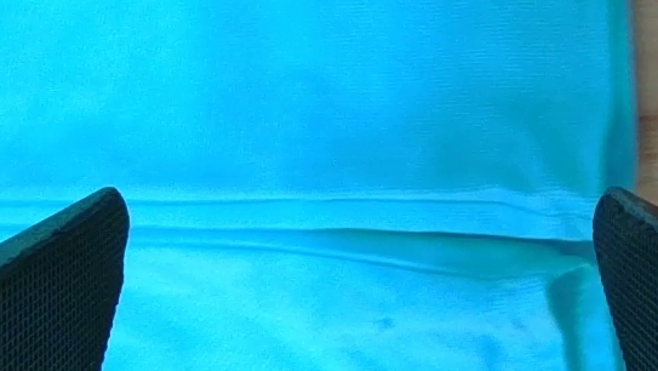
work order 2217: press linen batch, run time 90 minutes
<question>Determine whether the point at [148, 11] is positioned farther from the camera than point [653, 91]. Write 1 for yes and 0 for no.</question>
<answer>1</answer>
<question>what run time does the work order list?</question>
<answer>the work order lists a run time of 90 minutes.</answer>
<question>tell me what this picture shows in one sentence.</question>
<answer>a bright blue piece of fabric with folds across it lies on a wooden-looking surface, with two dark textured gripper fingers at the sides.</answer>
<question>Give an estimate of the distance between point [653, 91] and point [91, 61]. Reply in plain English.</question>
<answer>Going straight from point [653, 91] to point [91, 61] covers 6.7 inches.</answer>
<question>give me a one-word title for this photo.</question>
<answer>fabric</answer>
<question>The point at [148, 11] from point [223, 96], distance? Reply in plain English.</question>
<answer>The distance of the point at [148, 11] from point [223, 96] is about 1.4 inches.</answer>
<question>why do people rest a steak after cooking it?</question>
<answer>resting helps the meat hold on to its juices when it's cut.</answer>
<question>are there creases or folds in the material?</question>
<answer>yes, there are folds</answer>
